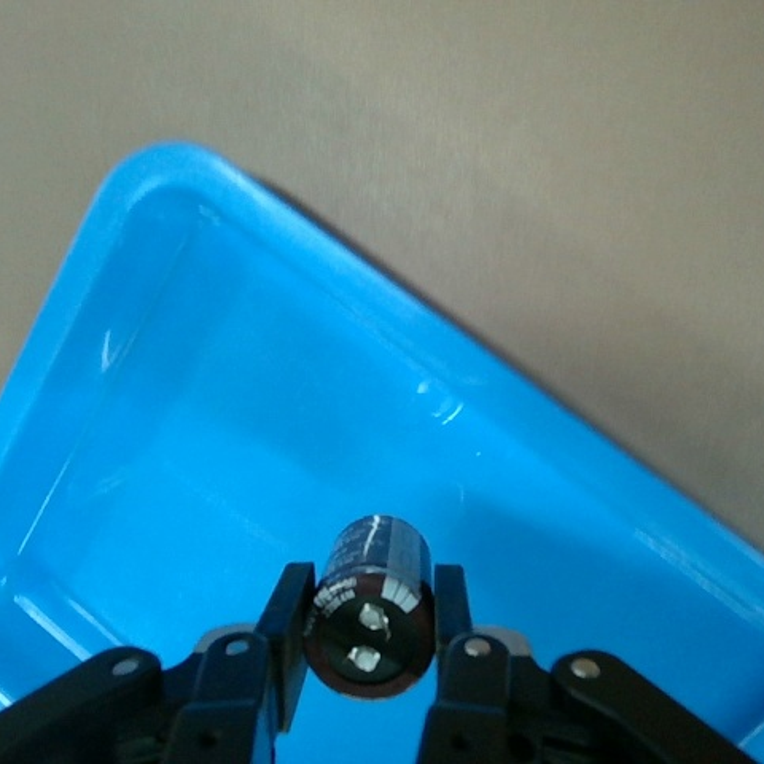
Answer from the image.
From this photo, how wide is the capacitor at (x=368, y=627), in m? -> 0.025
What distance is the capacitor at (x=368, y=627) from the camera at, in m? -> 0.129
